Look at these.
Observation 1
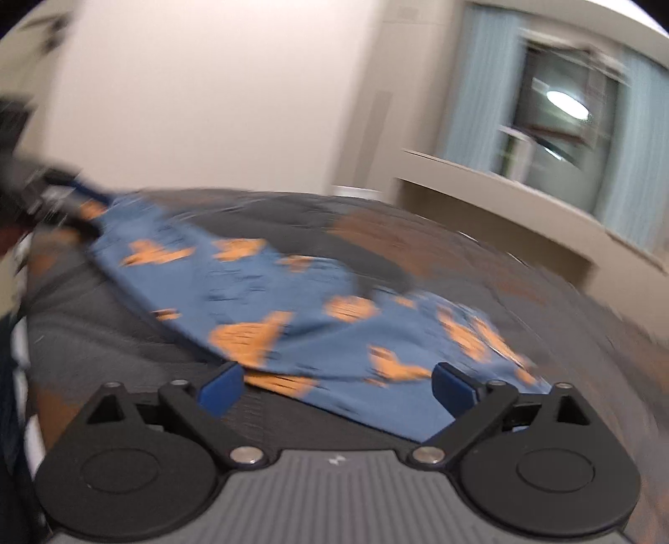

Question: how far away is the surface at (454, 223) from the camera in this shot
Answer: roughly 2.060 m

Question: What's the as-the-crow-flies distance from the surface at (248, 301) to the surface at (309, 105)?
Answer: roughly 2.034 m

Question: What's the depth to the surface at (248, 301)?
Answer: roughly 0.270 m

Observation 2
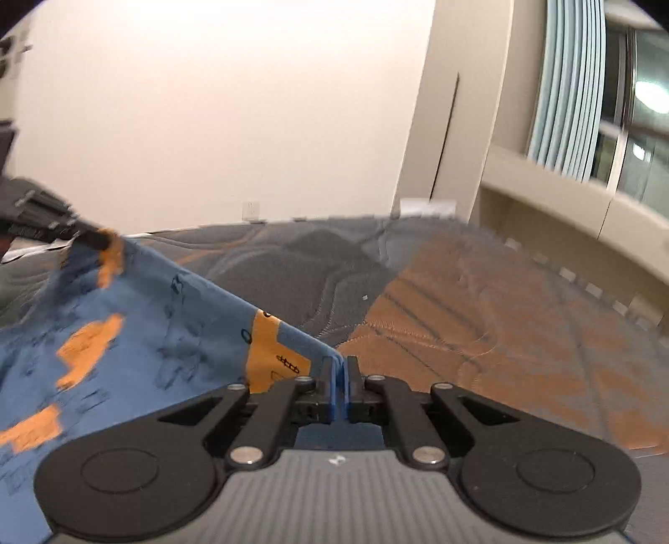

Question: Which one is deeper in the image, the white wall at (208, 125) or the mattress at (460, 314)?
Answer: the white wall

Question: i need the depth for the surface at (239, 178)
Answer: roughly 1.357 m

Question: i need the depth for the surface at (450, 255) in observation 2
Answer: roughly 0.761 m

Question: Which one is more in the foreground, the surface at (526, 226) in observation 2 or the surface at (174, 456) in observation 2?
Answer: the surface at (174, 456) in observation 2

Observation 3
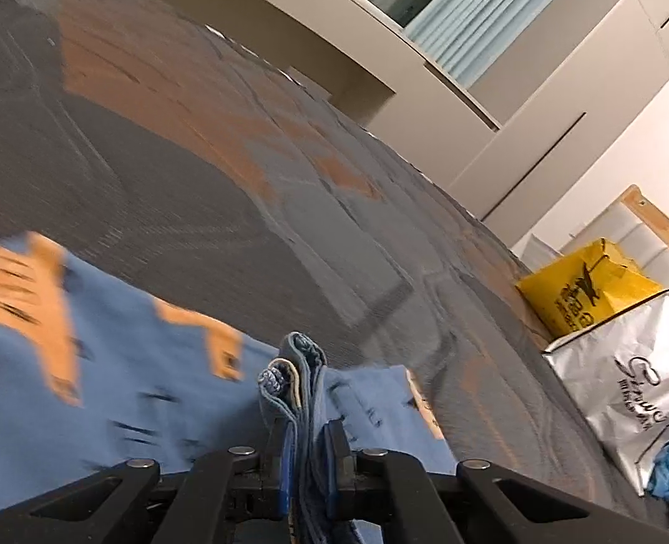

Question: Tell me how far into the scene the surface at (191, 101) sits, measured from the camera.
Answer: roughly 0.549 m

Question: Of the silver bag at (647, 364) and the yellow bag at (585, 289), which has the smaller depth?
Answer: the silver bag

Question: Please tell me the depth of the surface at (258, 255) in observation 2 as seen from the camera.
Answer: roughly 0.533 m

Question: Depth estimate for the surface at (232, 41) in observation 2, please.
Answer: roughly 0.957 m

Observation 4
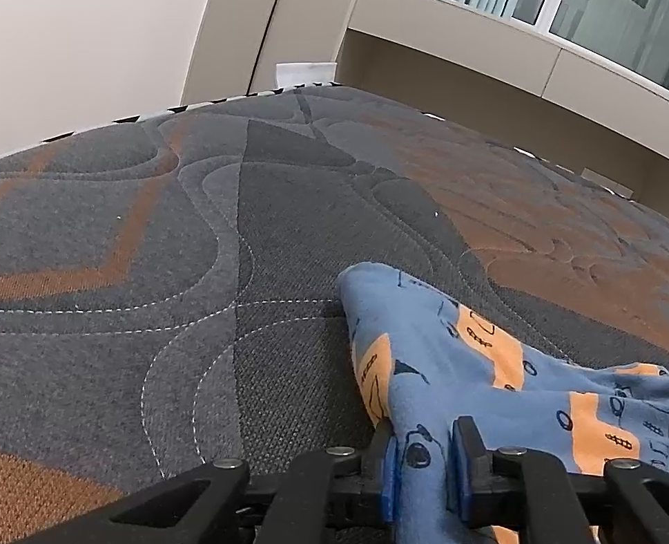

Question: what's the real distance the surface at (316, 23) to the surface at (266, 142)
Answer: roughly 1.312 m

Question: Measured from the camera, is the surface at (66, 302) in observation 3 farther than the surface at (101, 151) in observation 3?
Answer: no

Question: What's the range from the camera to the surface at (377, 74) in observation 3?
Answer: roughly 1.751 m

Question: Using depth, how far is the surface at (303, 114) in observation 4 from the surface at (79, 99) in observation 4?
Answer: roughly 0.976 m

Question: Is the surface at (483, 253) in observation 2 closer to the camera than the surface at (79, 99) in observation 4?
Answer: yes

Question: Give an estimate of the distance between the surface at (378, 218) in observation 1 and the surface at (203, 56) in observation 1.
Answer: roughly 1.258 m

